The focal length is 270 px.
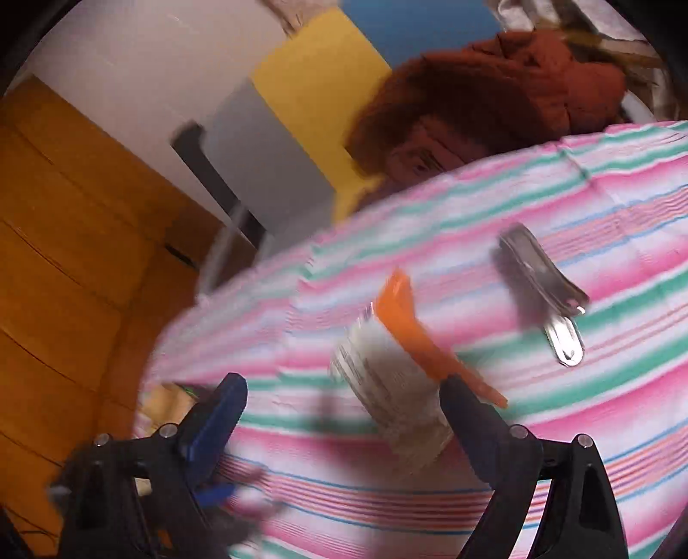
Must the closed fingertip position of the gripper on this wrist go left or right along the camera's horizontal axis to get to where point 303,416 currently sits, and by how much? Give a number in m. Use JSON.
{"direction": "left", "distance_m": 0.038}

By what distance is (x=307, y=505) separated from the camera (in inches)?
7.11

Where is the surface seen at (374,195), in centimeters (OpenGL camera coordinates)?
(7.0, 23.4, -54.6)

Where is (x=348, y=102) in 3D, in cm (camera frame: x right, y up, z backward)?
(1.6, 56.4, -59.8)

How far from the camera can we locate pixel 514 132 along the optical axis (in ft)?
0.869

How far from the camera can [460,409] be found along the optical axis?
0.275 ft

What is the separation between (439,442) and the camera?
0.475ft

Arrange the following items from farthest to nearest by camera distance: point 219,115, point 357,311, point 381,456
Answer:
point 219,115 → point 357,311 → point 381,456

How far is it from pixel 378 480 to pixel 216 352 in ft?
1.200

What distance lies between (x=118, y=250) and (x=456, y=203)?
4.378 ft

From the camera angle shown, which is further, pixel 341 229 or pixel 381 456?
pixel 341 229

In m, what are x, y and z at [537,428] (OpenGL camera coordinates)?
(0.124, -0.080, -0.120)

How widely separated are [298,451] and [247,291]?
0.308m

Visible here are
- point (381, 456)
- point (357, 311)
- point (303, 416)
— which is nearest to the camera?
point (381, 456)

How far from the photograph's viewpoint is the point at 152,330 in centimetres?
97.2

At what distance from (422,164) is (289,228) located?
2.048ft

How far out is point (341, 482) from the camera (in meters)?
0.179

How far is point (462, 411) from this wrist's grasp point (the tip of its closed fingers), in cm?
6.3

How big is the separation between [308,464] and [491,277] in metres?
0.226

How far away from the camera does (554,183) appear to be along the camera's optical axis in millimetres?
178

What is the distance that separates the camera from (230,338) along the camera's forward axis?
413mm

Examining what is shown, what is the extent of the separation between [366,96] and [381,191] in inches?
13.49

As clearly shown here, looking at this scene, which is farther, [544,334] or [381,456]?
[381,456]

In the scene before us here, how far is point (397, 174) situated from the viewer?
0.457 meters

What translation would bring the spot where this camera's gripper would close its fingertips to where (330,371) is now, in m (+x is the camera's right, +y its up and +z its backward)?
(-0.012, -0.030, -0.116)

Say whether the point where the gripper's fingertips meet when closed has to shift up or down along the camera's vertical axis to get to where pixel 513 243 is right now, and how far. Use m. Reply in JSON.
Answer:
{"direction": "up", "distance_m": 0.076}

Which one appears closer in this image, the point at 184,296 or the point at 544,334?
the point at 544,334
